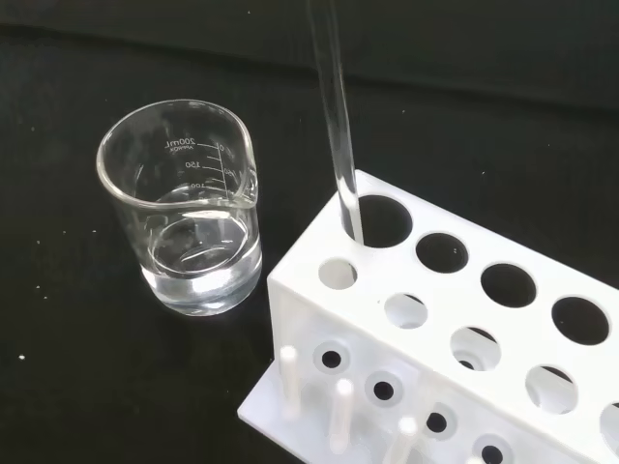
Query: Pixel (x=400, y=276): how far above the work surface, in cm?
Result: 8.8cm
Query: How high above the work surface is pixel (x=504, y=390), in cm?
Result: 8.8cm
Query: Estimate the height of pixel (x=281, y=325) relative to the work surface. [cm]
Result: 5.0cm
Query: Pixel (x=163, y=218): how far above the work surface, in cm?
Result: 8.4cm
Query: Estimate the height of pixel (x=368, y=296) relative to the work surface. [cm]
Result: 8.8cm
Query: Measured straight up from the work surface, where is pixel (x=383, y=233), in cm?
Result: 8.0cm
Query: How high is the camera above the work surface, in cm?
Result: 28.8cm
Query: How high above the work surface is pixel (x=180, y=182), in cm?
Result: 4.9cm
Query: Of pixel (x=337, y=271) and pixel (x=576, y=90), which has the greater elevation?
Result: Pixel (x=337, y=271)
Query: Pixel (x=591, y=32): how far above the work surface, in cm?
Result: 0.0cm
